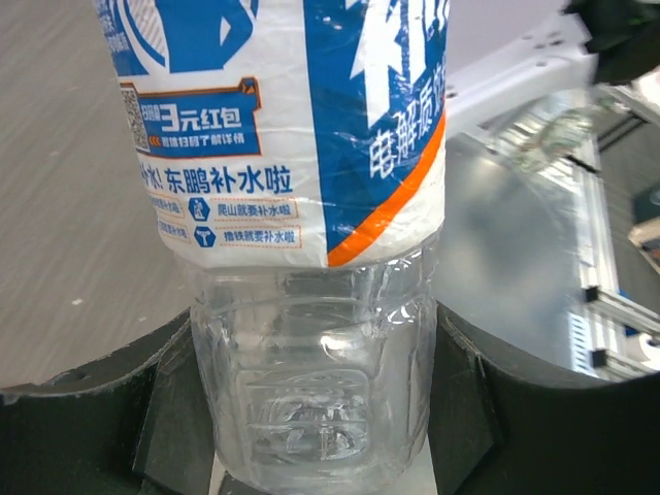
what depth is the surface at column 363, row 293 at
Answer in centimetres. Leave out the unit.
8.4
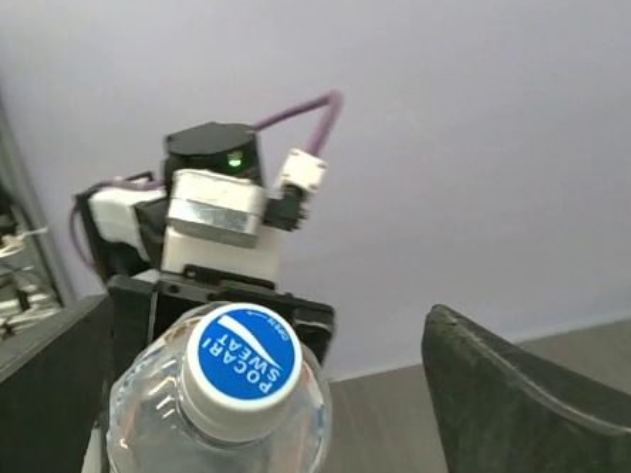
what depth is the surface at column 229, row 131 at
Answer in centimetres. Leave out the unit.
33.8
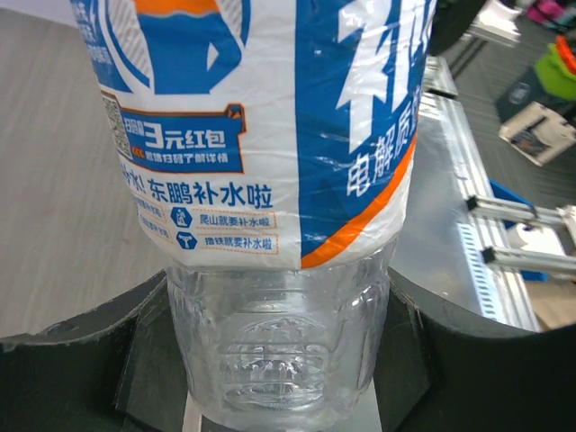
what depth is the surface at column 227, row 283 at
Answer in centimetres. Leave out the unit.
8.3
